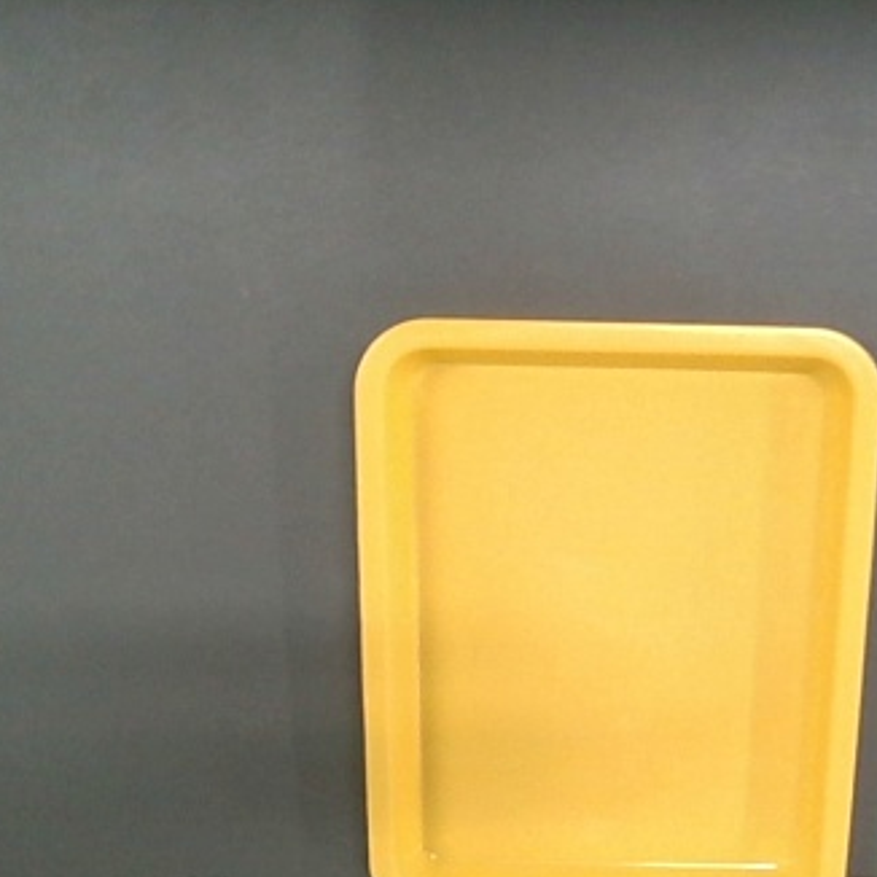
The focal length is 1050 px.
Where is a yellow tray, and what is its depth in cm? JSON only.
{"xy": [617, 520], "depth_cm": 55.9}
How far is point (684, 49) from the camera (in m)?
0.511
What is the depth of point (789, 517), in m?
0.557
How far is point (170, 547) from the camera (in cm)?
56.9
